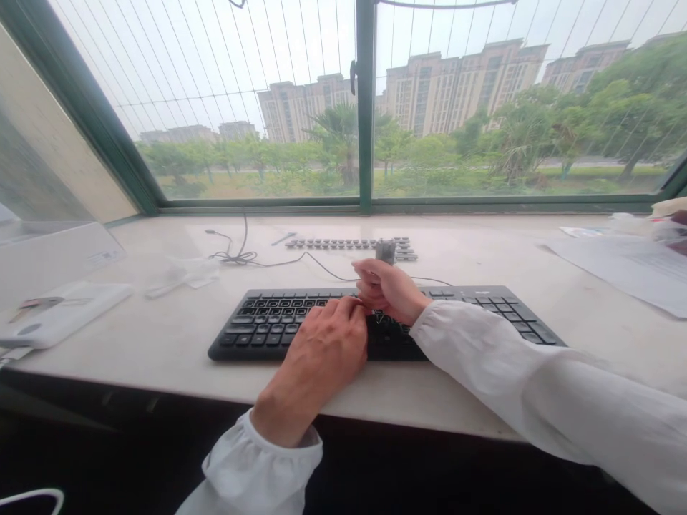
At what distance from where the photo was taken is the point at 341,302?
274 mm

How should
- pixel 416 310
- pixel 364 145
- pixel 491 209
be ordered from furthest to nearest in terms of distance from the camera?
pixel 491 209, pixel 364 145, pixel 416 310

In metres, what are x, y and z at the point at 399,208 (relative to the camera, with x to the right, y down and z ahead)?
(0.205, -0.238, 0.808)

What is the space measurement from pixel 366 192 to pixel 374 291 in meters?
0.588

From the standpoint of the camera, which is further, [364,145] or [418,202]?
[418,202]

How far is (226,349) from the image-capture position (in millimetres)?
277

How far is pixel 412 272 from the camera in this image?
0.446 m

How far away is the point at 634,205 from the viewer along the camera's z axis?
740 mm

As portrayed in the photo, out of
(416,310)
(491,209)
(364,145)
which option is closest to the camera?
(416,310)

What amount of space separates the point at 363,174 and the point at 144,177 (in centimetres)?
88.9

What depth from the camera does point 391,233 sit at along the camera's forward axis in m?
0.631

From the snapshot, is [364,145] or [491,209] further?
[491,209]

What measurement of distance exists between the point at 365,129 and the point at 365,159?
0.097m

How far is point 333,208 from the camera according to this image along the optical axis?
91.3 cm

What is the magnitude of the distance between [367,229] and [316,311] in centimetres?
46.3

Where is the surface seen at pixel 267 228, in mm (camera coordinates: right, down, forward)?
(-256, -130, 755)

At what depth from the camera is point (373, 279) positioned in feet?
0.890

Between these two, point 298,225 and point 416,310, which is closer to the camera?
point 416,310

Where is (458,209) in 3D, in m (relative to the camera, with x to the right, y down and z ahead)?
(0.419, -0.231, 0.798)

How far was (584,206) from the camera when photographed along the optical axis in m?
0.741

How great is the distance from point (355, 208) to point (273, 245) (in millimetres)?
444

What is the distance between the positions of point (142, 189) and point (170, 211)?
138 millimetres

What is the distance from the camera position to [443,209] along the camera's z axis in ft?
2.626
